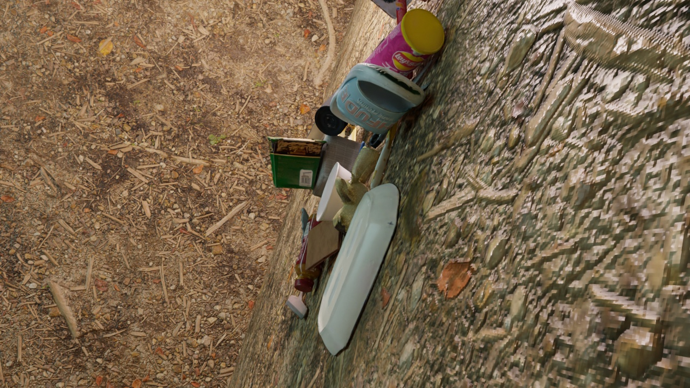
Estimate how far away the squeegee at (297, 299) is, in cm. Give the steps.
Edges: (302, 208), (300, 318)
Real size ≈ 26.7 cm
Size in pixels = √((302 - 300)² + (318 - 208)²) = 110 px
Focal length ≈ 490 px
Depth = focal length · real size / size in pixels = 490 · 26.7 / 110 = 118.9 cm
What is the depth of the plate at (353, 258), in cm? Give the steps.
Edges: (392, 183), (326, 347)
Real size ≈ 26.2 cm
Size in pixels = √((392 - 326)² + (347 - 183)²) = 177 px
Depth = focal length · real size / size in pixels = 490 · 26.2 / 177 = 72.5 cm
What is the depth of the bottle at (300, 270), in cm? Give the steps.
Edges: (314, 214), (304, 292)
Real size ≈ 17.7 cm
Size in pixels = √((314 - 304)² + (292 - 214)²) = 79 px
Depth = focal length · real size / size in pixels = 490 · 17.7 / 79 = 109.8 cm
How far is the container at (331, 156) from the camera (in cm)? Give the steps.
Edges: (333, 136), (319, 197)
Real size ≈ 13.3 cm
Size in pixels = √((333 - 319)² + (197 - 136)²) = 63 px
Depth = focal length · real size / size in pixels = 490 · 13.3 / 63 = 103.4 cm
